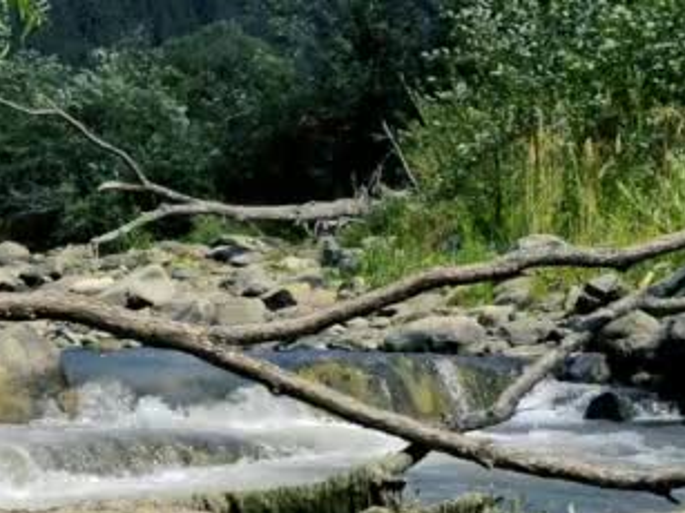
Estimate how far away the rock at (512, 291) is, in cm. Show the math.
Endpoints: (493, 290), (535, 290)
Physical size ≈ 31.6 cm
Size in pixels = 535 - 493 = 42 px
Focal length ≈ 2310 px
Depth = focal length · physical size / size in pixels = 2310 · 31.6 / 42 = 1738.0 cm
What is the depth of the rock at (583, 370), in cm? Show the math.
Endpoints: (556, 373), (611, 375)
Physical size ≈ 36.0 cm
Size in pixels = √((611 - 556)² + (375 - 373)²) = 55 px
Depth = focal length · physical size / size in pixels = 2310 · 36.0 / 55 = 1512.0 cm
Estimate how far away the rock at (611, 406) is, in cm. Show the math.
Endpoints: (584, 406), (633, 410)
Physical size ≈ 29.5 cm
Size in pixels = √((633 - 584)² + (410 - 406)²) = 49 px
Depth = focal length · physical size / size in pixels = 2310 · 29.5 / 49 = 1390.7 cm
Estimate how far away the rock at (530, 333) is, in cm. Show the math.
Endpoints: (500, 330), (554, 328)
Physical size ≈ 37.0 cm
Size in pixels = √((554 - 500)² + (330 - 328)²) = 54 px
Depth = focal length · physical size / size in pixels = 2310 · 37.0 / 54 = 1582.8 cm
